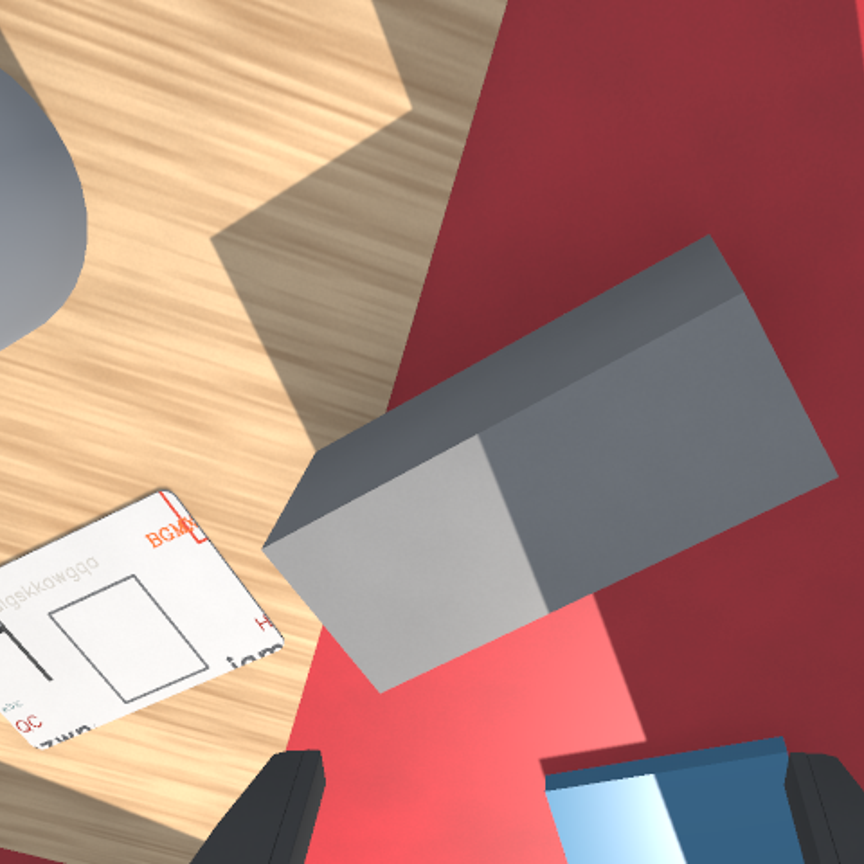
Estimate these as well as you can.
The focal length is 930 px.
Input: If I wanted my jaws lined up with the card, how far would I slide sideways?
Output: Left by 0.118 m
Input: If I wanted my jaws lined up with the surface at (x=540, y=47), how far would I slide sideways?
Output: Left by 0.003 m
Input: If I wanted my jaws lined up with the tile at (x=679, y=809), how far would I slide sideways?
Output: Right by 0.036 m
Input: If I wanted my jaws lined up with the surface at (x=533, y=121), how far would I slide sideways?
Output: Left by 0.005 m
